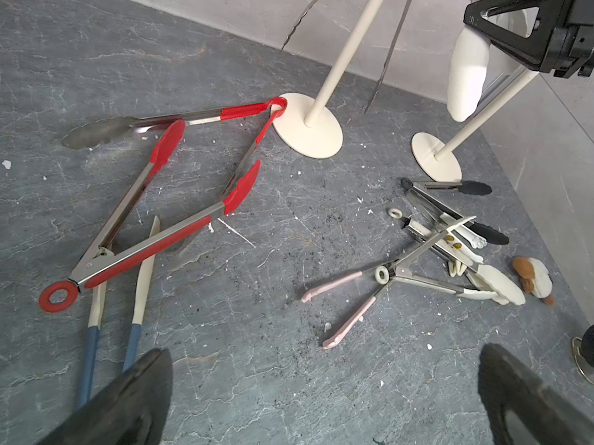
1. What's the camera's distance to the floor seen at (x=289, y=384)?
It's roughly 35.8cm from the lens.
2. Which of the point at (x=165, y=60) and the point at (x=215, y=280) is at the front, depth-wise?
The point at (x=215, y=280) is closer to the camera.
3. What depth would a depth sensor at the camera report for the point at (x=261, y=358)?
The depth is 35.9cm.
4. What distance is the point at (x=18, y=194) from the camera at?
Depth: 33.9cm.
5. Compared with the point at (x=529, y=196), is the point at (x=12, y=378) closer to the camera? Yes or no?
Yes.
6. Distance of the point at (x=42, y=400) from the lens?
Estimated at 28.5cm.
